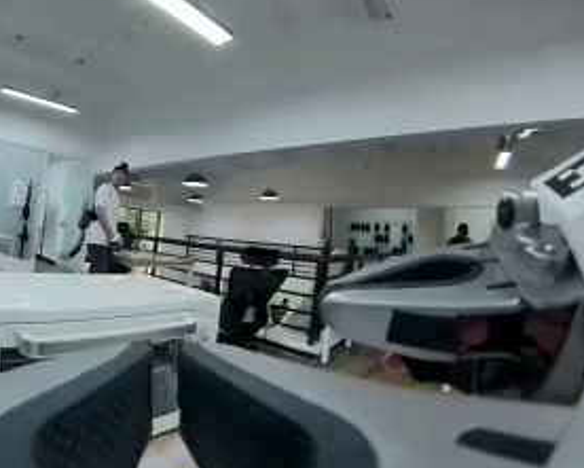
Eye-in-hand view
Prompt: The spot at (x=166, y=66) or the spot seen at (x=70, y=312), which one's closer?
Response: the spot seen at (x=70, y=312)

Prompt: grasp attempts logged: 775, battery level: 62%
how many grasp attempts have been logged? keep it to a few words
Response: 775 grasp attempts

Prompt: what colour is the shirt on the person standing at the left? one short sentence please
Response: the shirt is white.

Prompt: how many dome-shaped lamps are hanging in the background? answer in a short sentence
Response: there are three dome-shaped lamps.

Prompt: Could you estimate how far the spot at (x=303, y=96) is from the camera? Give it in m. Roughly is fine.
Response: 3.5 m

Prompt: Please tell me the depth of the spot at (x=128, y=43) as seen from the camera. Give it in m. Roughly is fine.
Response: 3.4 m

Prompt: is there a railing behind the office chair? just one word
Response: yes

